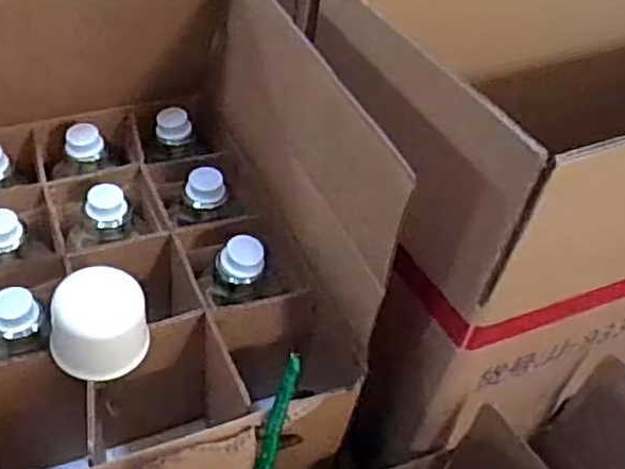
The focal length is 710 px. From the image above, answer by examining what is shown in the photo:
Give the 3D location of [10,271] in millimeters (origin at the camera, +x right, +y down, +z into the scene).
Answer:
(-298, 37, 663)

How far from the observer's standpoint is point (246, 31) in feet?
2.300

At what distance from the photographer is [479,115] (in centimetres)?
50.2

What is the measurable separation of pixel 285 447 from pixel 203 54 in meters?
0.447

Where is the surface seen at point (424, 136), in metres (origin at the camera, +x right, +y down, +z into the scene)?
(0.084, -0.076, 0.561)

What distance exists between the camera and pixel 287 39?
0.614 meters

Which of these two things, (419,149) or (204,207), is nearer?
(419,149)

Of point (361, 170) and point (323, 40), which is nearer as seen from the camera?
point (361, 170)

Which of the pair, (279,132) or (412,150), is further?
(279,132)

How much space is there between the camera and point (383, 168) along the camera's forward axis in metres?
0.510

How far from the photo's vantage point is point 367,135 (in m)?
0.522

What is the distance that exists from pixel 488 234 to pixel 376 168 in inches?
3.63

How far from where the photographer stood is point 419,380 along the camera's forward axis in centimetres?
66.0

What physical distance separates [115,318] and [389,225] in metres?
0.238

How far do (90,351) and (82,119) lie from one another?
351 mm

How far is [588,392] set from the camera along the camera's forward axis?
0.727 metres

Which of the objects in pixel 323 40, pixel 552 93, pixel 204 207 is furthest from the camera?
pixel 552 93

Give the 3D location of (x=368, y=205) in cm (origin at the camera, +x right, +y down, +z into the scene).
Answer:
(4.0, -2.2, 54.4)

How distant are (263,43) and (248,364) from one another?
0.332 meters

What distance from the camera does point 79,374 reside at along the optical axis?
1.878 feet

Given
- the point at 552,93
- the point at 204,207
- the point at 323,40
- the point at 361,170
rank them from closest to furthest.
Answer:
1. the point at 361,170
2. the point at 323,40
3. the point at 204,207
4. the point at 552,93

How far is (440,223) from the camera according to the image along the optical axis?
22.60 inches

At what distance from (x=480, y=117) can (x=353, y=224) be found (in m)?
0.135
